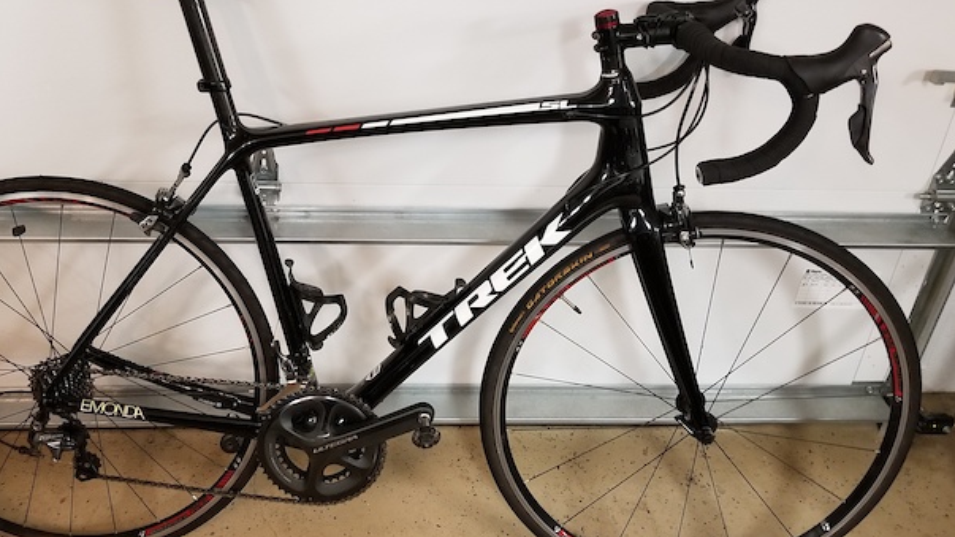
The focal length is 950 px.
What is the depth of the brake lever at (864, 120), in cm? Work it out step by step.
Endpoints: (873, 63), (869, 165)
True span ≈ 11.9 cm
Apparent span = √((873 − 869)² + (165 − 63)²) = 102 px
Distance = focal length × true span ÷ apparent span = 950 × 11.9 ÷ 102 = 110.8 cm
